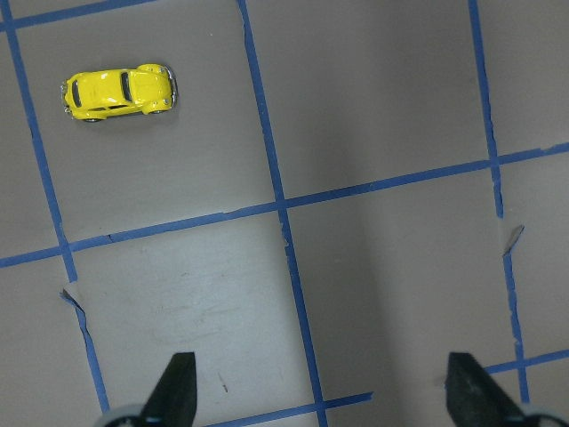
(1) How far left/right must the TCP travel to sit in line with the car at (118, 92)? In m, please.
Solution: Best guess: 0.180 metres left.
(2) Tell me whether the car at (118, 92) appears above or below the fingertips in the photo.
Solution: In the photo, the car at (118, 92) is above the fingertips.
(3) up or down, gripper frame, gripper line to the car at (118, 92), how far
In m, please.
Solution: Moving 0.153 metres up aligns it.
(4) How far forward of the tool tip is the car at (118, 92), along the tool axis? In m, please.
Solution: Roughly 0.266 metres.
